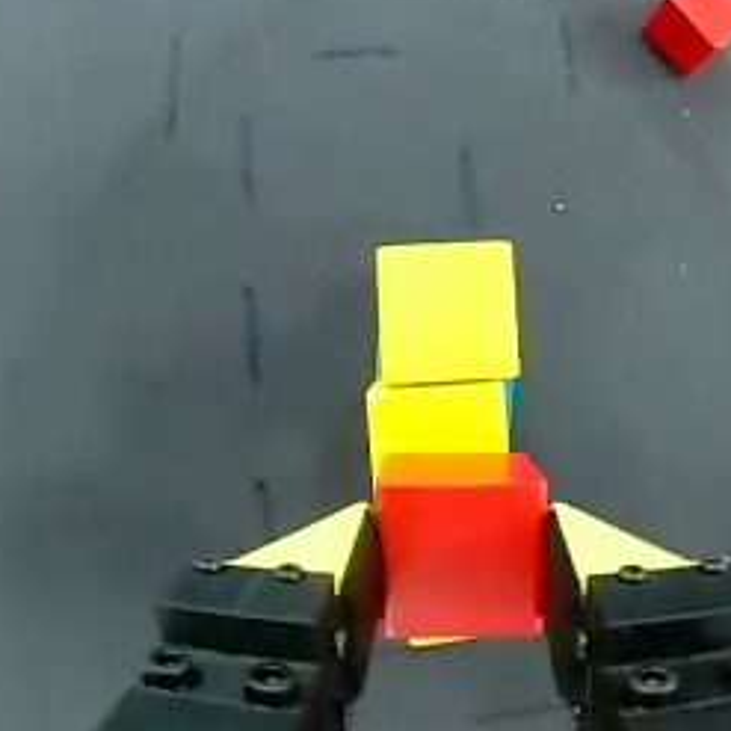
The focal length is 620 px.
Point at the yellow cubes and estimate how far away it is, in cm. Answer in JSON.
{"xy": [451, 312], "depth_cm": 13.6}
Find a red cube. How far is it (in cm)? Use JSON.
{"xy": [460, 546], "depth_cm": 10.4}
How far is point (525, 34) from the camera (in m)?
0.242
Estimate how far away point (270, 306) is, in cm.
21.9
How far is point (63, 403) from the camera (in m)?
0.206
